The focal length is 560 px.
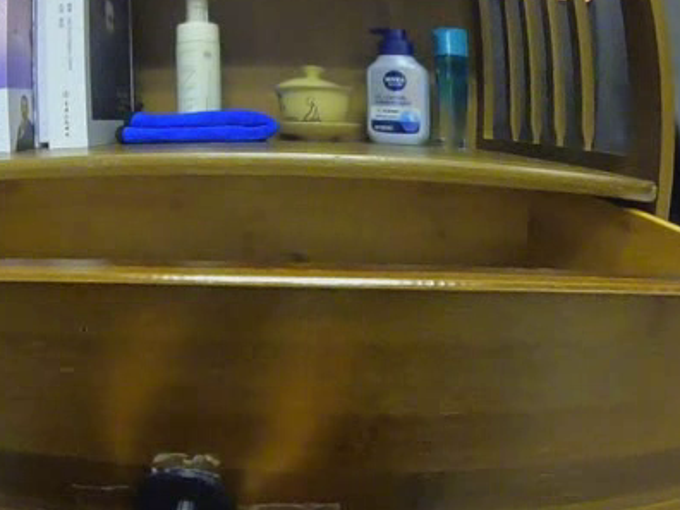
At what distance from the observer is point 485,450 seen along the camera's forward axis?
0.143 meters

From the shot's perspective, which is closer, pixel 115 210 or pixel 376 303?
pixel 376 303

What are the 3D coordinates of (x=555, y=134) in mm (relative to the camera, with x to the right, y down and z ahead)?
(195, -122, 461)

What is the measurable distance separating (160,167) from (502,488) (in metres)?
0.247

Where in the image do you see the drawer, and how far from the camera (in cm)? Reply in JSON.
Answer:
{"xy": [239, 394], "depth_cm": 12.8}

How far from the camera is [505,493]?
0.490 feet

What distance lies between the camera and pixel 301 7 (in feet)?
1.991

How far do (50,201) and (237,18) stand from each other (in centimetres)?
35.5

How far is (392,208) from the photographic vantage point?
1.462 feet

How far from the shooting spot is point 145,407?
126mm

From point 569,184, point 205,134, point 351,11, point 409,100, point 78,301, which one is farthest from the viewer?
point 351,11

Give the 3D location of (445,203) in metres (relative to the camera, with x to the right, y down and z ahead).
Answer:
(0.087, -0.048, 0.451)

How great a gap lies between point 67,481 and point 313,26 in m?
0.617

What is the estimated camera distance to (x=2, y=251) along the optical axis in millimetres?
408

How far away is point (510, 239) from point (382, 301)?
14.54 inches

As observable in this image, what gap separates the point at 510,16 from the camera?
1.728 ft

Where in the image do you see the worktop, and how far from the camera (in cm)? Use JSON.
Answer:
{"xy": [256, 167], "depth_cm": 30.2}

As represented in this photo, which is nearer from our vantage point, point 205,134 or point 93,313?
point 93,313

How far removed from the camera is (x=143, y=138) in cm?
45.1
